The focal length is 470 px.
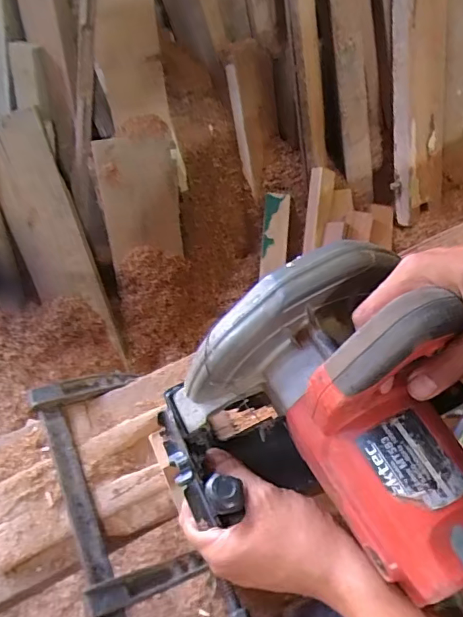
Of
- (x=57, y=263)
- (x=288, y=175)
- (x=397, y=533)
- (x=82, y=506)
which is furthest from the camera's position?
(x=288, y=175)

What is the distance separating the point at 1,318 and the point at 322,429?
1320mm

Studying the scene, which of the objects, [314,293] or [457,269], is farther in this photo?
[314,293]

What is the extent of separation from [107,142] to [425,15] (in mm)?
847

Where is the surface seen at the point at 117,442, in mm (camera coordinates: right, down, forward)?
(-154, 181, 640)

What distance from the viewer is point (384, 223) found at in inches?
52.85

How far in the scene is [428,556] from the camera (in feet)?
0.912

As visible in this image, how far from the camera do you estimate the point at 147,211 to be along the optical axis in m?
1.312

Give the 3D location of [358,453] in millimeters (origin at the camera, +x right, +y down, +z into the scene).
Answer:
(84, 96, 312)

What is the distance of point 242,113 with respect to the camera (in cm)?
129.6

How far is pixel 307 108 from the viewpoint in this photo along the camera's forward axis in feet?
4.207

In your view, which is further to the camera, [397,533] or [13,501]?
[13,501]

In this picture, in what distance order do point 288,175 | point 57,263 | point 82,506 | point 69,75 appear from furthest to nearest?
point 288,175 > point 57,263 > point 69,75 > point 82,506

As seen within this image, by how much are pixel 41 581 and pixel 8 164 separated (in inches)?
39.19

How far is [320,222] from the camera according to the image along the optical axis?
4.420ft

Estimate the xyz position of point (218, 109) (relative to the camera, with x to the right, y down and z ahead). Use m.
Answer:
(-0.036, -0.544, 1.295)

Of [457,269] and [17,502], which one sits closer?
[457,269]

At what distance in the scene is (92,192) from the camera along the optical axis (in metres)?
1.222

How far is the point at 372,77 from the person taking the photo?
4.290 ft

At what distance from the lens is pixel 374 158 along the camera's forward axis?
1375 mm

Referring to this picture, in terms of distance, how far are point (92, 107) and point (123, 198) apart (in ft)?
0.762

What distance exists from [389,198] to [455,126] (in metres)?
0.263

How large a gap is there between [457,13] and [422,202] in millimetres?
477
